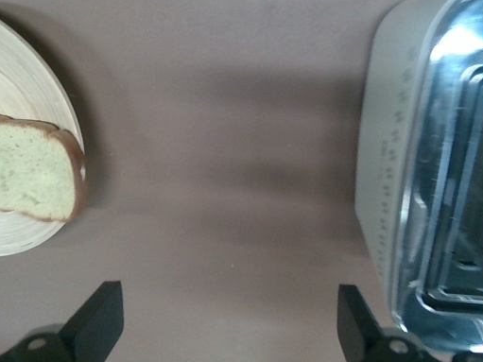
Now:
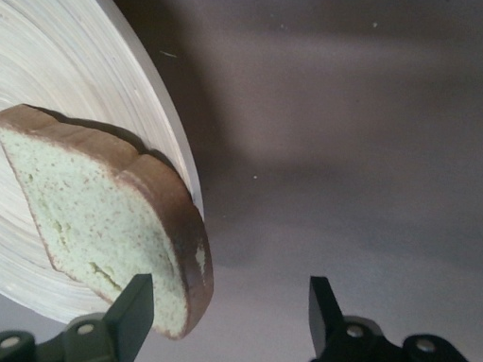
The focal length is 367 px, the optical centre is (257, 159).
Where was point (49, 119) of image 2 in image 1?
[6, 117]
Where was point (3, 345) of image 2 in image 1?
on the gripper
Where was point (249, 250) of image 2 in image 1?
[110, 193]
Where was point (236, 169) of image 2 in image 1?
[102, 146]
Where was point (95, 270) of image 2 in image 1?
[24, 197]
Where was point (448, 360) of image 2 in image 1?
on the gripper
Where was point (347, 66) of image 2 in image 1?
[145, 97]
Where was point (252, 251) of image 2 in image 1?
[112, 194]
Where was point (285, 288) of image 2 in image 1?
[130, 215]
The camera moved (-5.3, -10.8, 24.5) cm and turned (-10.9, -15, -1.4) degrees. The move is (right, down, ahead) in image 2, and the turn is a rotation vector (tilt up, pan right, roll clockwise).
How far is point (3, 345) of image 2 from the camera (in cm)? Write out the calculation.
In image 1: it moves with the camera, so can't triangulate
Estimated depth: about 10.1 cm
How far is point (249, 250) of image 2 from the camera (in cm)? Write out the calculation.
In image 1: (110, 193)
Lens distortion: small
With the camera's turn undone = (110, 193) rotated by (10.9, 15, 1.4) degrees = (213, 120)
Parallax in y = 120 - 250 = -130 px
Pixels from centre = 120 - 159 = -39 px
Depth = (focal length * move down - pixels from centre * move ahead) / parallax = (367 * (-10.8) - (-39) * 24.5) / (-130) = (-3963.6 - (-955.5)) / (-130) = -3008.1 / (-130) = 23.1 cm
